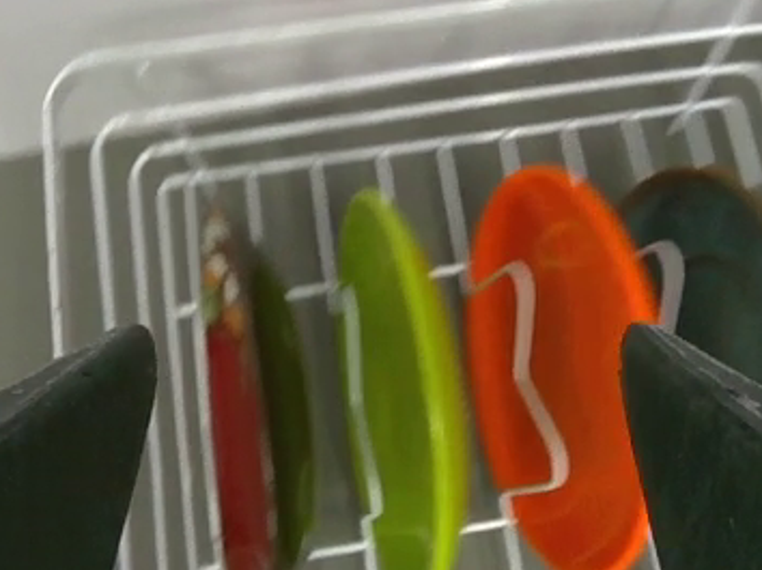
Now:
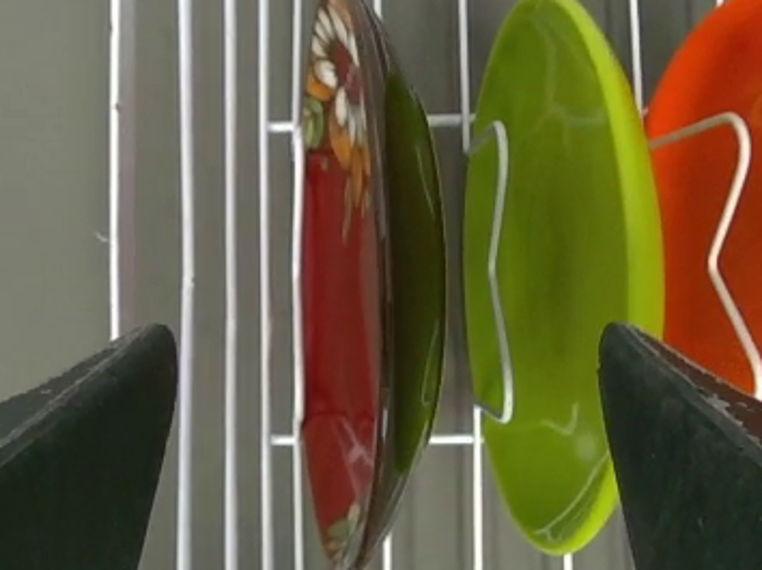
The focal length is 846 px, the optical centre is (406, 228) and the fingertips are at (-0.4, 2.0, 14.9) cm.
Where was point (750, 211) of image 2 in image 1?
[545, 330]
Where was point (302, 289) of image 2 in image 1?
[213, 436]
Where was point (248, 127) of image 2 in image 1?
[159, 314]
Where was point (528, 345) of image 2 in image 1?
[394, 454]
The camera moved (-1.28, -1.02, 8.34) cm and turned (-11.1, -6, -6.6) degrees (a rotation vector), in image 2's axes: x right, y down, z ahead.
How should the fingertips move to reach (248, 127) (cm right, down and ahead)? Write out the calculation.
In image 1: (159, 314)
Lens distortion: small
With the camera's turn undone = (159, 314) rotated by (11.1, 6, 6.6) degrees = (254, 126)
Parallax in x = 254 - 248 = 6 px, too small to triangulate
Depth ≈ 32.3 cm
Right of the camera = (x - centre x) · depth / focal length = (248 - 406) · 32.3 / 846 = -6.0 cm
Down from the camera = (y - centre y) · depth / focal length = (127 - 228) · 32.3 / 846 = -3.9 cm
From the fingertips = (right, down, depth) - fingertips = (-6.0, -3.9, 32.3) - (-0.4, 2.0, 14.9) = (-5.6, -5.9, 17.4) cm
Is that point where the fingertips would close? no
